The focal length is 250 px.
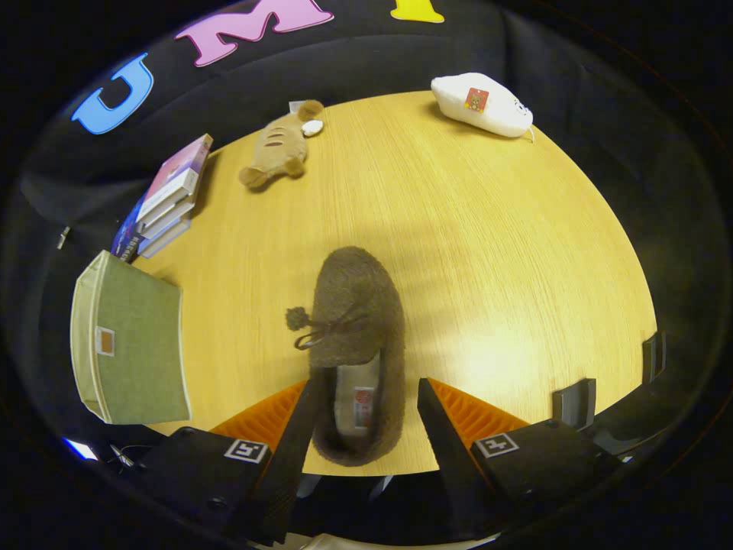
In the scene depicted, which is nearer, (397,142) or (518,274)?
(518,274)

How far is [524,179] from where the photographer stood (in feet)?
0.927

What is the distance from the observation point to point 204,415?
27.5cm

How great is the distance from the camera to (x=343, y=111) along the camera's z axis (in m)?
0.457

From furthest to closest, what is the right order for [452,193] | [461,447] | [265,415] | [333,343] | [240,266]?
[240,266] > [452,193] > [333,343] > [265,415] > [461,447]

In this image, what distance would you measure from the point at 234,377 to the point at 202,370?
75 mm

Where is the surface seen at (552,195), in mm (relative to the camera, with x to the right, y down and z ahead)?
(259, -131, 264)

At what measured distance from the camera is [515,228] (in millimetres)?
261

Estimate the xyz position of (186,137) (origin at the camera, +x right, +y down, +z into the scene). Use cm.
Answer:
(-54.6, -49.0, 49.2)

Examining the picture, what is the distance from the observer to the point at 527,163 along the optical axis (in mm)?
292

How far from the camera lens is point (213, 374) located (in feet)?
0.970

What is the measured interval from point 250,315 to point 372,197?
24.8cm

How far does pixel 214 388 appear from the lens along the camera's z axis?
28.7 cm

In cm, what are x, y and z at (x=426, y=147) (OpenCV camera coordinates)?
(9.5, -23.5, 34.6)

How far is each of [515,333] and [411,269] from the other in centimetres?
14.0

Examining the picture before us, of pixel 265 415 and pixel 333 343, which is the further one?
pixel 333 343

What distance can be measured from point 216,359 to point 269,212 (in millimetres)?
274

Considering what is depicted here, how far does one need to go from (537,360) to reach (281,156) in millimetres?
486

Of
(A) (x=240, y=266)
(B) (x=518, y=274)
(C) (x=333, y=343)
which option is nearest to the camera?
(C) (x=333, y=343)

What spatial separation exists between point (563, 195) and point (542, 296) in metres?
0.186

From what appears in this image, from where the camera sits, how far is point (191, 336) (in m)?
0.331

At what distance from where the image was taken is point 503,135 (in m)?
0.316

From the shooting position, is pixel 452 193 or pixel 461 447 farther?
pixel 452 193
